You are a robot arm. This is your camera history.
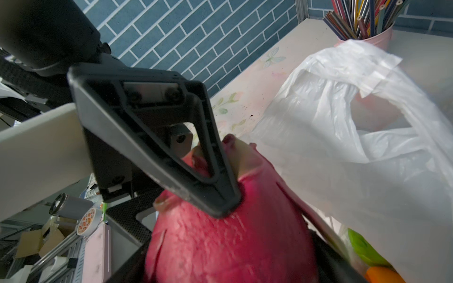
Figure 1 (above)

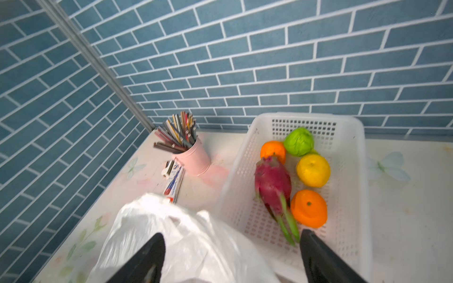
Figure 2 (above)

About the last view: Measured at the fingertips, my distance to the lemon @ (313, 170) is 13.2 inches.
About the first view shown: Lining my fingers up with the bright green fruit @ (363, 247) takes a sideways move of 7.0 inches to the right.
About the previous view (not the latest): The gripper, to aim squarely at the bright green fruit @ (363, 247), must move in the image down.
